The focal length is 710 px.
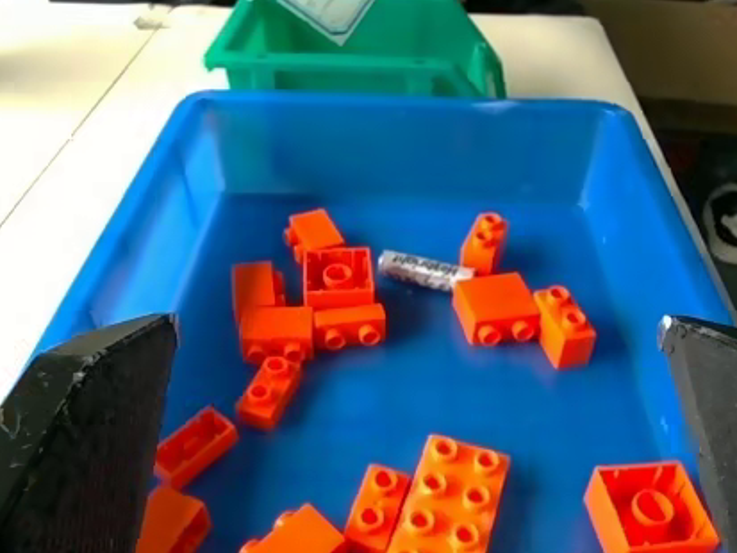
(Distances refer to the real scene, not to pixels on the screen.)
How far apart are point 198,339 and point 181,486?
0.252 ft

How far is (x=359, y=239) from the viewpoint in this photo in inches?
14.09

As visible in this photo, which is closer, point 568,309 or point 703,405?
point 703,405

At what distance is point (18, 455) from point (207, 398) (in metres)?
0.218

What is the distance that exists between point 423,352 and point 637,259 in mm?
100

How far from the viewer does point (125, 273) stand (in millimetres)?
268

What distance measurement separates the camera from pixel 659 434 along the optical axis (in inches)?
10.25

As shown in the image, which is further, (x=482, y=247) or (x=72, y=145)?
(x=72, y=145)

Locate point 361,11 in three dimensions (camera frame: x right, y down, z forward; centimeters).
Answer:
(-0.5, -17.2, 45.9)

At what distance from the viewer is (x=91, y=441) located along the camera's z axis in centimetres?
7.0

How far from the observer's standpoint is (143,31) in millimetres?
603

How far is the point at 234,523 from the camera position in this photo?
0.233m

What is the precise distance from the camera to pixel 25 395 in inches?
2.65

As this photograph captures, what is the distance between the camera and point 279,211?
0.376 metres

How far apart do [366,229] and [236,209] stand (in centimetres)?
7.2

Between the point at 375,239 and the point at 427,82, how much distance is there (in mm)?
87

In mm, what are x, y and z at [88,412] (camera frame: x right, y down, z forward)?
(-28, 14, 69)

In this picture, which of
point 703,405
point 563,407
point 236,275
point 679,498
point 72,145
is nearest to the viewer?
point 703,405

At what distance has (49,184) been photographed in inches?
16.02

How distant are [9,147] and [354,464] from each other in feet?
1.088

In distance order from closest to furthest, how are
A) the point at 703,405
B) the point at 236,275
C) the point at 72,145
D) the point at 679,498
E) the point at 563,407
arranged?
the point at 703,405 < the point at 679,498 < the point at 563,407 < the point at 236,275 < the point at 72,145

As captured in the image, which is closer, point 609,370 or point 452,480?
point 452,480

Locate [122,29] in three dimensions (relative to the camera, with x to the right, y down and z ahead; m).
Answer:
(-0.213, -0.214, 0.606)
